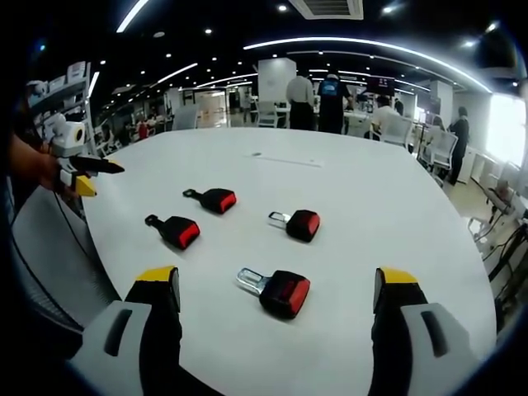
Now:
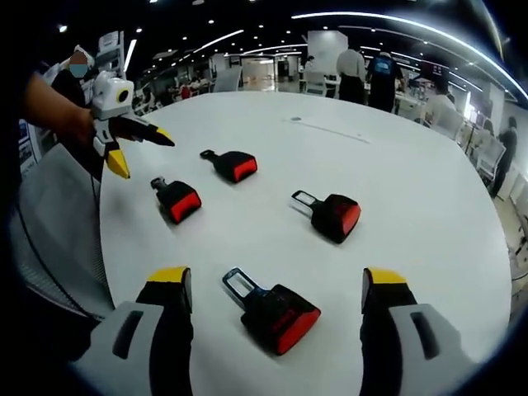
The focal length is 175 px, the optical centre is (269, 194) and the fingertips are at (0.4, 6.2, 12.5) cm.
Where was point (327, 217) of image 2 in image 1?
[297, 226]
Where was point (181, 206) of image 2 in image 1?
[186, 235]
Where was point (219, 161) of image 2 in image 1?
[203, 198]
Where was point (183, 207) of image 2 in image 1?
[187, 236]
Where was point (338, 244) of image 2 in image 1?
[308, 242]
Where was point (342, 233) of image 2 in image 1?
[310, 234]
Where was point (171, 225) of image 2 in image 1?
[178, 252]
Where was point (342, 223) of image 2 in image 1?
[308, 228]
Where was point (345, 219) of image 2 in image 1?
[309, 225]
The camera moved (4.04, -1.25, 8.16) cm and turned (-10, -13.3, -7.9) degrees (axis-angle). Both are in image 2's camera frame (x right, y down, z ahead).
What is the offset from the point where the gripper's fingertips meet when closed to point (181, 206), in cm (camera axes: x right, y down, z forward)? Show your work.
In image 1: (186, 235)
Lens distortion: small
Without the rotation = (186, 235) rotated by (10, 13.3, 7.9) degrees = (230, 194)
Disparity in x = 230 - 181 = 49 px
Pixels from centre = 230 - 269 = -39 px
Depth = (focal length × move right - pixels from centre × move ahead) / disparity = (175 × 4.04 - (-39) × 8.16) / 49 = (707 - (-318.24)) / 49 = 1025.24 / 49 = 20.9 cm
Right of the camera ≈ -11.6 cm
Down from the camera ≈ 1.6 cm
From the fingertips = (right, down, depth) - fingertips = (-11.6, 1.6, 20.9) - (0.4, 6.2, 12.5) = (-12.0, -4.6, 8.4) cm
Between the fingers? no
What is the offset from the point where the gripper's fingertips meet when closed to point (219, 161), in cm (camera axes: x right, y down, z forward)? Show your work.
In image 1: (203, 198)
Lens distortion: small
Without the rotation = (203, 198) rotated by (10, 13.3, 7.9) degrees = (248, 162)
Disparity in x = 248 - 219 = 29 px
Pixels from centre = 248 - 269 = -21 px
Depth = (focal length × move right - pixels from centre × move ahead) / disparity = (175 × 4.04 - (-21) × 8.16) / 29 = (707 - (-171.36)) / 29 = 878.36 / 29 = 30.3 cm
Right of the camera ≈ -9.2 cm
Down from the camera ≈ -6.0 cm
From the fingertips = (right, down, depth) - fingertips = (-9.2, -6.0, 30.3) - (0.4, 6.2, 12.5) = (-9.6, -12.2, 17.8) cm
Between the fingers? no
